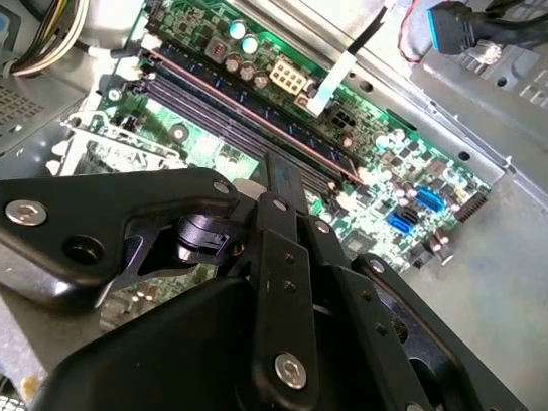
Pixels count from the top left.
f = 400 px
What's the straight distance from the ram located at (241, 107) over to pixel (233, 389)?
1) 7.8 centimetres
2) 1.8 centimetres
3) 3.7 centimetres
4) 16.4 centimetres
4
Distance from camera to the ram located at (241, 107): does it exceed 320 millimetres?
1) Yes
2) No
2
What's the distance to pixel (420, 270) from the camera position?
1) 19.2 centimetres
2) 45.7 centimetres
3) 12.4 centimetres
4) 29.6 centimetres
4
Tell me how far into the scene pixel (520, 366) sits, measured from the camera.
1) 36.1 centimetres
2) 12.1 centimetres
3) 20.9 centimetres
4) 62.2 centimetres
3
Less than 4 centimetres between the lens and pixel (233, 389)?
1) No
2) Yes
1
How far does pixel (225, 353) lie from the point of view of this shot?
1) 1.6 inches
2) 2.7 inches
2
